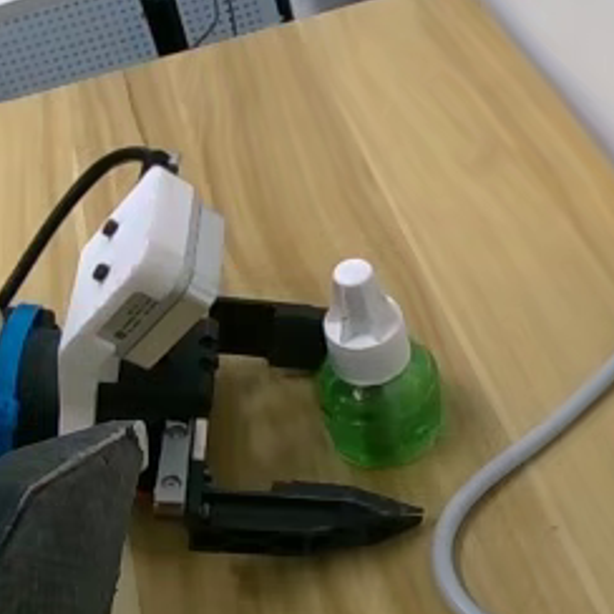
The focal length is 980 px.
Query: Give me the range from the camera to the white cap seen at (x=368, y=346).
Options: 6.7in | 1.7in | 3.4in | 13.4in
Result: 13.4in
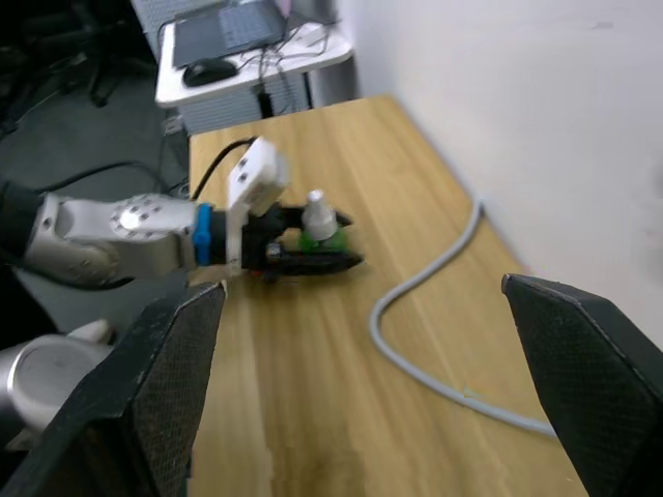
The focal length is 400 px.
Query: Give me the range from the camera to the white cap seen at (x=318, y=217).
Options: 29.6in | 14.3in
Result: 14.3in
